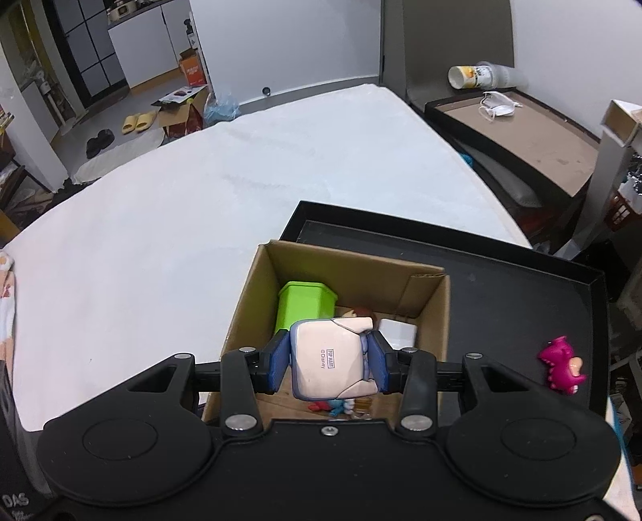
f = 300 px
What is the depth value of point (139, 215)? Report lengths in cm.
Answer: 41.5 cm.
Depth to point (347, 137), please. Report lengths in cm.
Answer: 46.7 cm.
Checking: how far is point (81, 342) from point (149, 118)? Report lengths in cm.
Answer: 169.2 cm.
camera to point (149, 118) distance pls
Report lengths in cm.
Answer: 142.5 cm.
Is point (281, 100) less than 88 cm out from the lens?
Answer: No.
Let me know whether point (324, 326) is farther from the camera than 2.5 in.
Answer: Yes.
